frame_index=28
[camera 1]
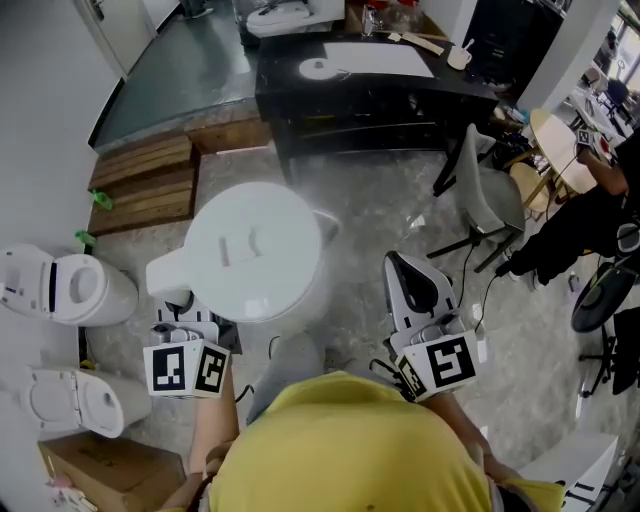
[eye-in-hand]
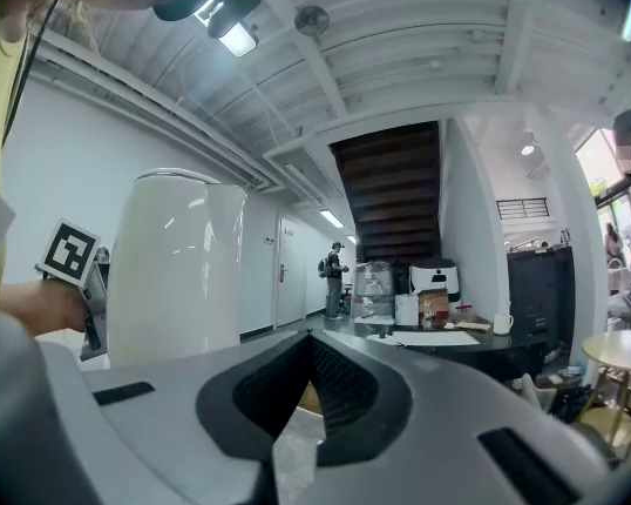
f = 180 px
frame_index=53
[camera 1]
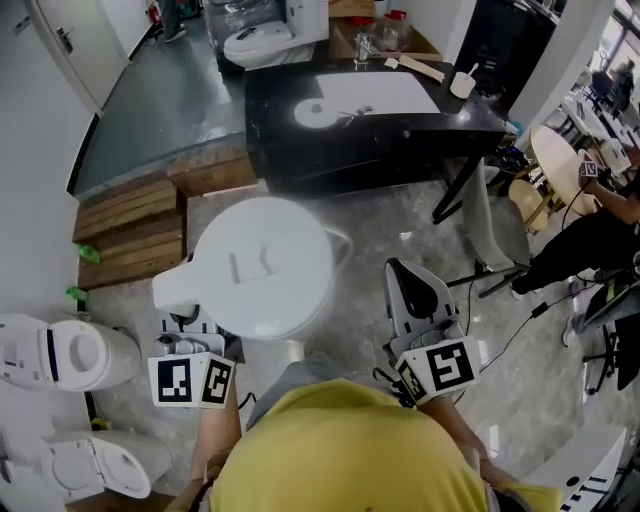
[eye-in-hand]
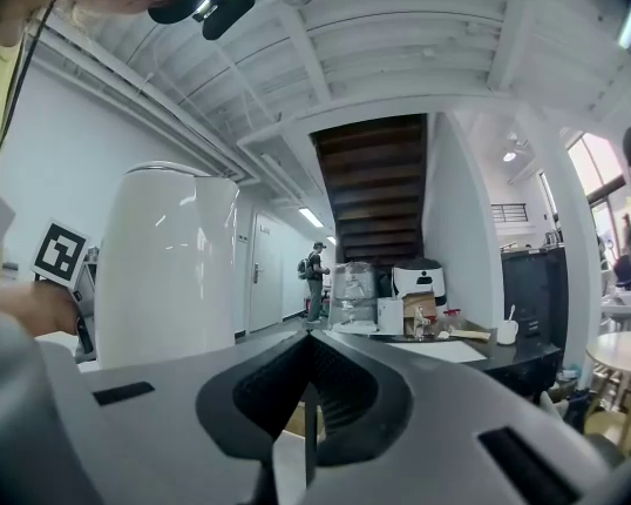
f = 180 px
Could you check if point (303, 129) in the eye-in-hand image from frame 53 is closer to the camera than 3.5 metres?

Yes.

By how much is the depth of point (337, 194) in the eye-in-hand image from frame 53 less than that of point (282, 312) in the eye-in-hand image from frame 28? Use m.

0.71 metres.

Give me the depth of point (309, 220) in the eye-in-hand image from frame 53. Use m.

4.19 metres.

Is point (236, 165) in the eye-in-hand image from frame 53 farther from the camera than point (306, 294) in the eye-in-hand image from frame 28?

No.

